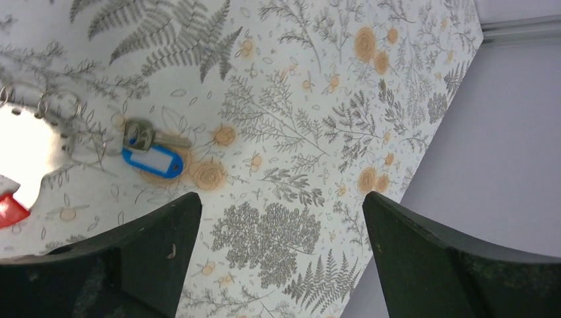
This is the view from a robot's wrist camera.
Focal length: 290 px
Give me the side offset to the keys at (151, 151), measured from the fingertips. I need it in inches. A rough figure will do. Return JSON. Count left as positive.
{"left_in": 4}
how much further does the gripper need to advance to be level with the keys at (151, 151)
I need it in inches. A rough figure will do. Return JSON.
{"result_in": 3}
